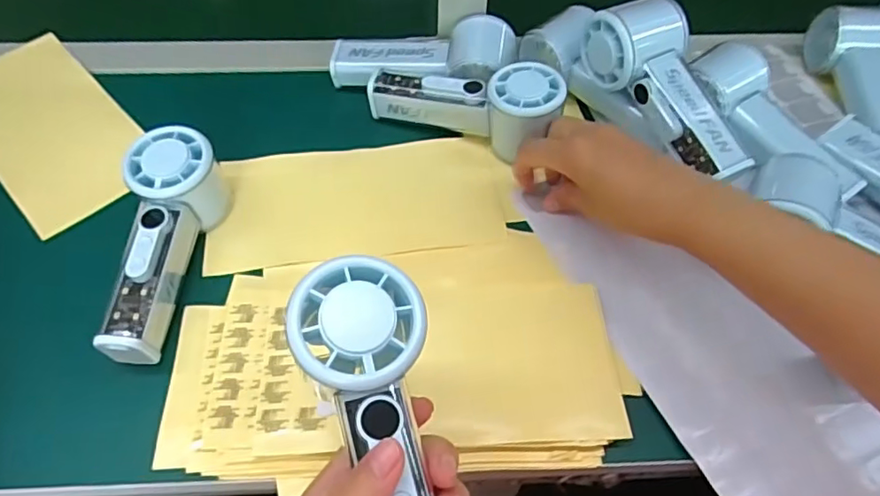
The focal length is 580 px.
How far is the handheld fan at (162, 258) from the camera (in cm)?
38.3
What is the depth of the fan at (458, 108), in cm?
46.7
